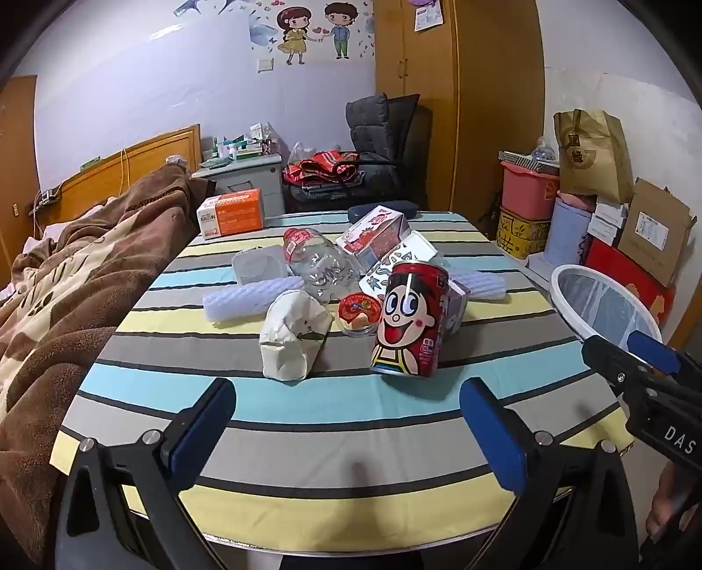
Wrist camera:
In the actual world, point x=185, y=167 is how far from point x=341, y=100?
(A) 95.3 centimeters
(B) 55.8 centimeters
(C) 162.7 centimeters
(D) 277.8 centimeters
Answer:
A
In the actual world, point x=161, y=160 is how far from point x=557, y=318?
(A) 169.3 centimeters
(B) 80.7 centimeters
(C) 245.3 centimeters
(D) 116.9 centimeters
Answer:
A
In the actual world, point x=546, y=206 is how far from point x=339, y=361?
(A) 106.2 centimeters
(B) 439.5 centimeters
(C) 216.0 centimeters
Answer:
A
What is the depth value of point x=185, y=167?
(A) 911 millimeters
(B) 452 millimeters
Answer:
A
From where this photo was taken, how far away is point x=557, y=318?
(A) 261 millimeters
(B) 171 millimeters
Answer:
A
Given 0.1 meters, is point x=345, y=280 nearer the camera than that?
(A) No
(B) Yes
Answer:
A
